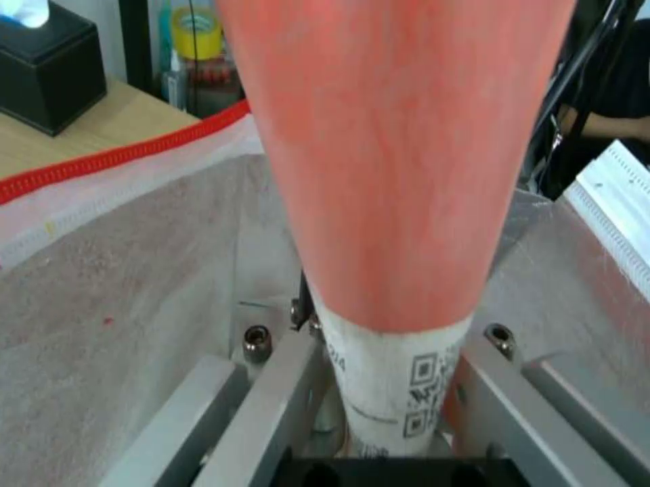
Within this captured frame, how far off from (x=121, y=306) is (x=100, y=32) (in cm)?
68.8

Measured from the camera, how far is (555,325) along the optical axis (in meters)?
0.211

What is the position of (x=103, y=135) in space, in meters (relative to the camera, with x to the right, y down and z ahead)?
(-0.360, -0.136, 0.530)

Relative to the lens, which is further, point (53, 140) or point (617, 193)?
point (53, 140)

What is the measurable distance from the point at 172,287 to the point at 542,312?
0.249 metres

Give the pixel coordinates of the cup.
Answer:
(399, 169)

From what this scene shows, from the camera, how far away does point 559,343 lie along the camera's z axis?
0.687 ft

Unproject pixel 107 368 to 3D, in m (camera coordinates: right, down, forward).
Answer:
(-0.132, 0.055, 0.199)

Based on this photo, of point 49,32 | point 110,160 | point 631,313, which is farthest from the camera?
point 49,32

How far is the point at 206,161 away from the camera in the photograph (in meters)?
0.182

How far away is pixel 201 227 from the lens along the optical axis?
0.213 m

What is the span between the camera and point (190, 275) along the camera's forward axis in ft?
0.761

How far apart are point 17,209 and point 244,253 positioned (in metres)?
0.141

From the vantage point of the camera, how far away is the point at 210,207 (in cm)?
20.7

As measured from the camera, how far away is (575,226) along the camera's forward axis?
0.198 metres

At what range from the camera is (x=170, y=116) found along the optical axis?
0.601m

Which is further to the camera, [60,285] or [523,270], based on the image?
[523,270]

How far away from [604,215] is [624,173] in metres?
0.019
